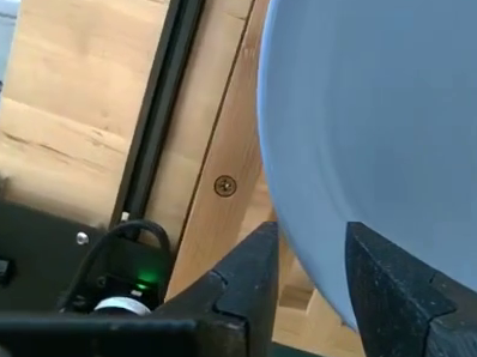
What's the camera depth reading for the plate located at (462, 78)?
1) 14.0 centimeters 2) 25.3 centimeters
1) 14.0 centimeters
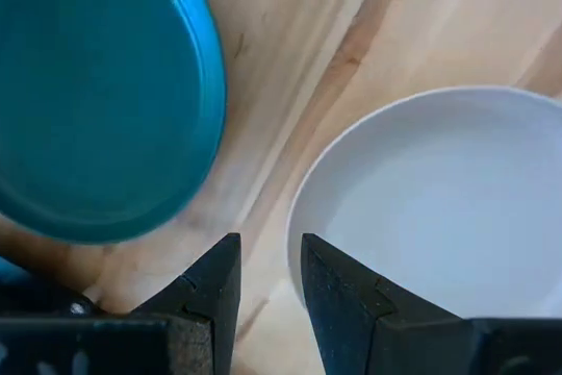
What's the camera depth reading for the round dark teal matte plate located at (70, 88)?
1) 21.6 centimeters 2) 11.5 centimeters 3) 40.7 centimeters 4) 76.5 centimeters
1) 21.6 centimeters
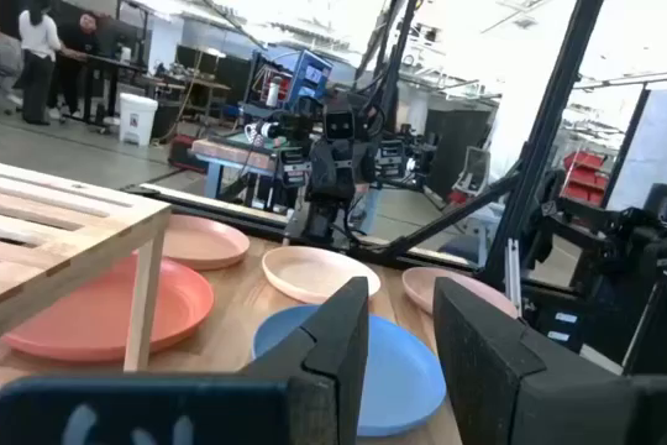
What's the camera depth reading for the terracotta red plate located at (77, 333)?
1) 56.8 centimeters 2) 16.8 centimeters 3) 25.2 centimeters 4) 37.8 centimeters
4) 37.8 centimeters
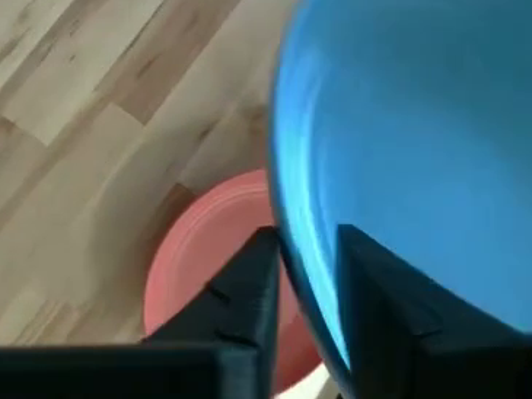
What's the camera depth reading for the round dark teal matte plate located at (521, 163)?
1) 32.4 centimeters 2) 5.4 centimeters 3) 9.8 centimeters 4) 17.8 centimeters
4) 17.8 centimeters
